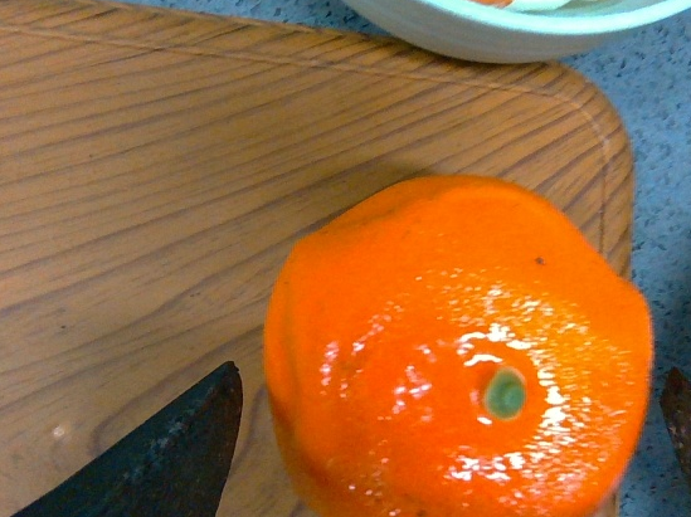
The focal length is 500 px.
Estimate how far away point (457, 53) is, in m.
0.122
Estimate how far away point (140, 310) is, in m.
0.125
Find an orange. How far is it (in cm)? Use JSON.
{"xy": [458, 352], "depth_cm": 7.4}
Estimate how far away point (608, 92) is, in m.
0.159
